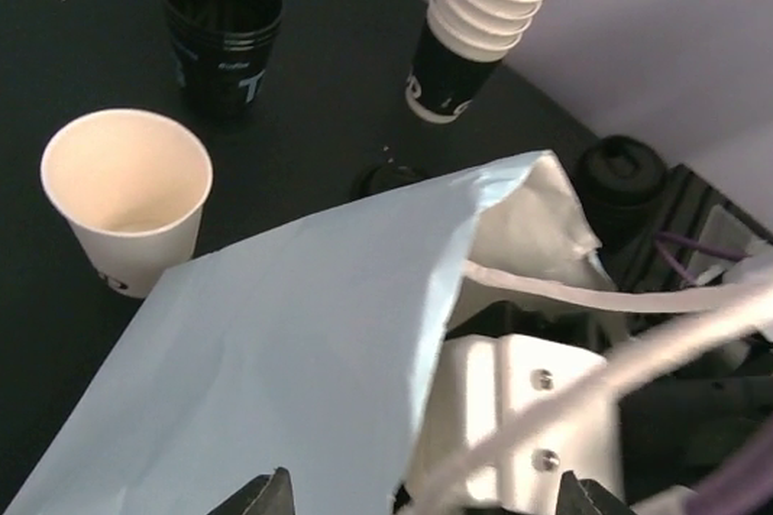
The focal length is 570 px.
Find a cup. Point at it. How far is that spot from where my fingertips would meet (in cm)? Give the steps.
Where the fingertips would meet: at (426, 506), depth ≈ 9.6 cm
Cup: at (126, 175), depth ≈ 36.2 cm
Forward = object depth − fingertip depth = 36.2 − 9.6 = 26.6 cm
Right of the fingertips ≈ -19.0 cm
Down from the fingertips ≈ -12.0 cm
Total distance = √(forward² + right² + down²) = √(26.6² + (-19.0)² + (-12.0)²) = 34.8 cm
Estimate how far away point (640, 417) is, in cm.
18.4
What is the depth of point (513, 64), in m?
0.711
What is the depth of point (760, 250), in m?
0.669
